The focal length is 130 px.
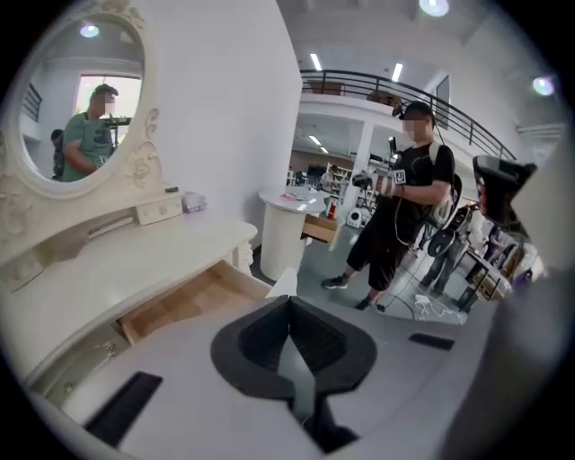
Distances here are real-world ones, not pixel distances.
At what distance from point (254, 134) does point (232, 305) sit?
104.4 centimetres

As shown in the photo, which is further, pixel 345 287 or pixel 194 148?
pixel 345 287

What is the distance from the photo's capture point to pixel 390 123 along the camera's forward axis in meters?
1.989

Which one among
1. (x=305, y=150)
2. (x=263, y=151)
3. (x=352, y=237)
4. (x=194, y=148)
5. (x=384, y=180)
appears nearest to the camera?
(x=194, y=148)

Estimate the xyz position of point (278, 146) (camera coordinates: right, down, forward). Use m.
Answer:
(-0.082, -0.838, 1.216)

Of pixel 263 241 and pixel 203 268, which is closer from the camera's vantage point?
pixel 203 268

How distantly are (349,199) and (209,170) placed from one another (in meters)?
3.112

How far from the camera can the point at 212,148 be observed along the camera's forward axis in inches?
23.46

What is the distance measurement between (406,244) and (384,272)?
275 millimetres

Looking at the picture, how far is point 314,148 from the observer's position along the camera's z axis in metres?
4.693

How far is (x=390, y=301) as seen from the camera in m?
1.212

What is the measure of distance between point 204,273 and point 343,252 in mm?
1925

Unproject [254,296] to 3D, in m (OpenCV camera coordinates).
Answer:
(-0.096, 0.194, 0.369)

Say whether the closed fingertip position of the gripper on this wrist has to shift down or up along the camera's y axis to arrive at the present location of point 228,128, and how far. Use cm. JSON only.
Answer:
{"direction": "up", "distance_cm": 63.9}

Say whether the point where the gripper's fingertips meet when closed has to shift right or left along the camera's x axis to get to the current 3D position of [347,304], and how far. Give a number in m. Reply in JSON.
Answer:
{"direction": "right", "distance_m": 0.566}

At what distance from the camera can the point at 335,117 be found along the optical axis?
2460 mm

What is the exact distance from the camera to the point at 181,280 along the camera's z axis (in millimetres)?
244

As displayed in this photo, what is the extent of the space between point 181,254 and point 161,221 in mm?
243

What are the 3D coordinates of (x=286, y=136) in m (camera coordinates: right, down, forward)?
(-0.011, -1.004, 1.257)

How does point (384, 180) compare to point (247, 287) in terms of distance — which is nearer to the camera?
point (247, 287)

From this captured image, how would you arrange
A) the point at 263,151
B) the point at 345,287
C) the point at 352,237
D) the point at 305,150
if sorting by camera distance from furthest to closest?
the point at 305,150 > the point at 352,237 > the point at 345,287 > the point at 263,151

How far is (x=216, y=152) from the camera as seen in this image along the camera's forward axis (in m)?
0.625

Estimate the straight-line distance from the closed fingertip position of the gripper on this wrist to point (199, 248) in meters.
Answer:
0.335

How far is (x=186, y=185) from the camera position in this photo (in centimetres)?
54.3

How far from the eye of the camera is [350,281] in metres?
1.431

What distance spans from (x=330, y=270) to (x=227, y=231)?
139.6 centimetres

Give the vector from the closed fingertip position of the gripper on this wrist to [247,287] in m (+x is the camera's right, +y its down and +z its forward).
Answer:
(-0.124, 0.111, 0.261)
